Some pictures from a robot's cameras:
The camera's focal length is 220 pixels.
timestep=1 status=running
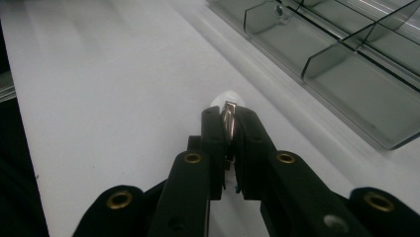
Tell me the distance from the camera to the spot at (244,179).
around 7.6 cm

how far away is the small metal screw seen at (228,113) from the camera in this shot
around 10.2 cm

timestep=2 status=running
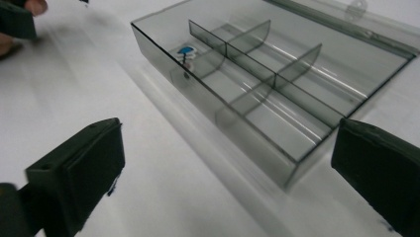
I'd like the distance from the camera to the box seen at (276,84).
around 17.2 cm

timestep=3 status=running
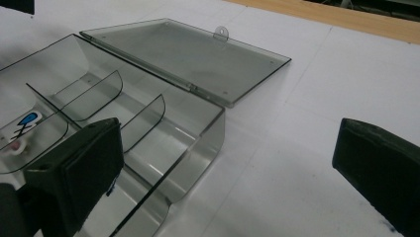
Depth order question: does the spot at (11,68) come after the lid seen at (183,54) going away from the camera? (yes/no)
no

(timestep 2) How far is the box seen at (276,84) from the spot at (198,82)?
around 7.0 cm

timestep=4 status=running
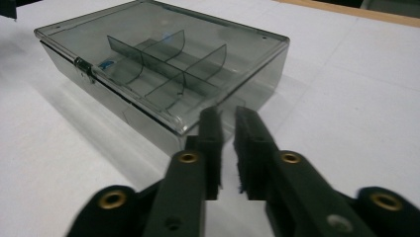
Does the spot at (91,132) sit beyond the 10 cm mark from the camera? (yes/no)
yes

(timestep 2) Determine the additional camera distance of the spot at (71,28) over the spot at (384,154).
around 22.0 cm

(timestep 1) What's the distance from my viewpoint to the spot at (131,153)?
around 12.3 cm

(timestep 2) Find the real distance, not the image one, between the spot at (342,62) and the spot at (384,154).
around 17.3 cm

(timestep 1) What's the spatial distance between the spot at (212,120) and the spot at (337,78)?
around 10.6 cm

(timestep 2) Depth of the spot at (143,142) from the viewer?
around 16.5 cm

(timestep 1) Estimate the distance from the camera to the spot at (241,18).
around 18.6 cm

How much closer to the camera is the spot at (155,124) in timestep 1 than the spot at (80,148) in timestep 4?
2.8 cm

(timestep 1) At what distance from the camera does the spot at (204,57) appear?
around 16.3 cm

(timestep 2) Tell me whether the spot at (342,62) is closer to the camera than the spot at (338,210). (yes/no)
no

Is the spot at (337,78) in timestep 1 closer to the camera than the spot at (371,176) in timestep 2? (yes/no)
no

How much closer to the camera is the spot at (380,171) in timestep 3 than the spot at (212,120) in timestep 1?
2.5 cm

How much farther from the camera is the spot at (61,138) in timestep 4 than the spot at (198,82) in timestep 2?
3.1 cm

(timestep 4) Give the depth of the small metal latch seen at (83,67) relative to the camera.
around 15.1 cm

